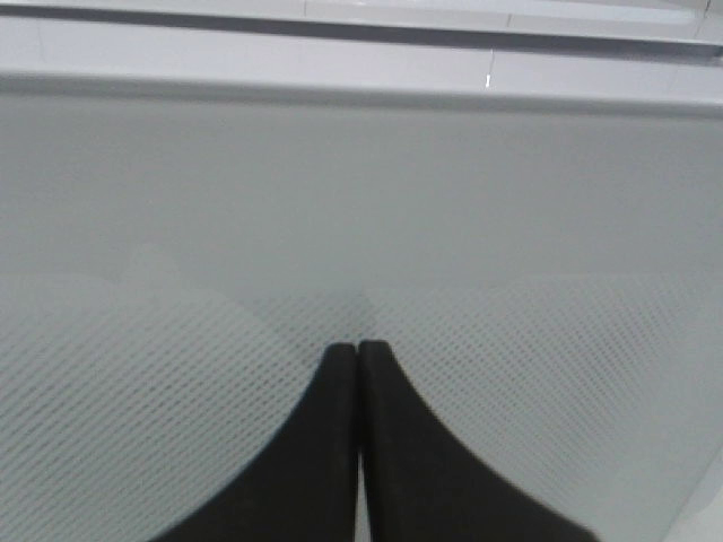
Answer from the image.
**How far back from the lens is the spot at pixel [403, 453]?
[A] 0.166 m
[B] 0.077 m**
[B] 0.077 m

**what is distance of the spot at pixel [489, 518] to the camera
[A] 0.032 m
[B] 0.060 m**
[B] 0.060 m

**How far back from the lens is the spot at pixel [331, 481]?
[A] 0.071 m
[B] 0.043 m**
[A] 0.071 m

